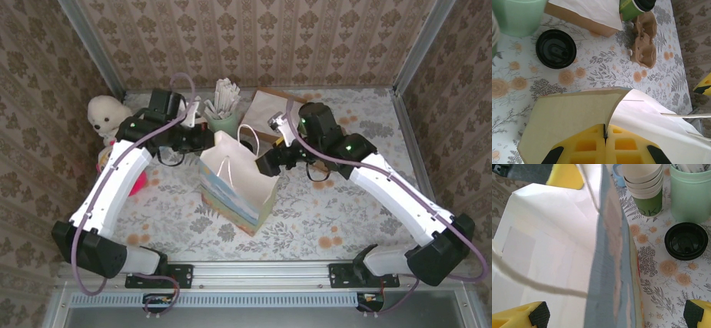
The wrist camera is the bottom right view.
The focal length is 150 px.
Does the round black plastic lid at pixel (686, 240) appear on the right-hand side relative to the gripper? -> yes
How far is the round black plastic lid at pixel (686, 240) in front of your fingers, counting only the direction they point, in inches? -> 10.1 inches
